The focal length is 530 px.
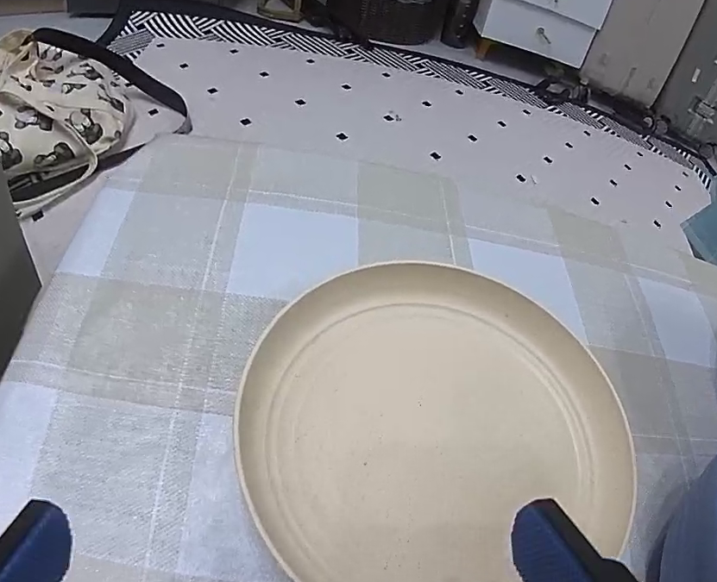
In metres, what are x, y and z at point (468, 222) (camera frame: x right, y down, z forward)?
(0.078, -0.049, 0.367)

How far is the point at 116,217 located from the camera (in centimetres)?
30.1

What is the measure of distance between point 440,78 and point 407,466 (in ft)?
4.314

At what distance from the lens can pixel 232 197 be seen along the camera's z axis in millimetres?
333

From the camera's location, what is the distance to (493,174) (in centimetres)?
108.3

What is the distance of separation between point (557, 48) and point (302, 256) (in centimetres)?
149.1

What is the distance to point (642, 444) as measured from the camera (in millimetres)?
277

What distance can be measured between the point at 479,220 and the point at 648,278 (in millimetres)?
153

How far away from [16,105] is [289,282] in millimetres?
774

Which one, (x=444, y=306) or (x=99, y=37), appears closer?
(x=444, y=306)

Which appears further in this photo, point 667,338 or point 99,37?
point 99,37

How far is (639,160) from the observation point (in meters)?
1.372

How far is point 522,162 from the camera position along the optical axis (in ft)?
3.770

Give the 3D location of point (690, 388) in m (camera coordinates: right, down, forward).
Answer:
(0.237, 0.060, 0.317)

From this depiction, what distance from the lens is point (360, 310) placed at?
10.96 inches

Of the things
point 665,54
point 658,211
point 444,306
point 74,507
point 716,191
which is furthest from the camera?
point 665,54

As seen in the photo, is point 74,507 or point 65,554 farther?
point 74,507

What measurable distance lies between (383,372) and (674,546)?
17.4 centimetres

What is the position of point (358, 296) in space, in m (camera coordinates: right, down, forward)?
(0.000, 0.003, 0.276)

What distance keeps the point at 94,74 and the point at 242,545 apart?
978 millimetres

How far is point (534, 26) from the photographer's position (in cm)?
138.6

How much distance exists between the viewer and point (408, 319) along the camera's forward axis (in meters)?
0.291

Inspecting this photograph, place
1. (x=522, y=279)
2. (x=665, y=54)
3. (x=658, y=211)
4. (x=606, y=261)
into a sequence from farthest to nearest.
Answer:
(x=665, y=54)
(x=658, y=211)
(x=606, y=261)
(x=522, y=279)
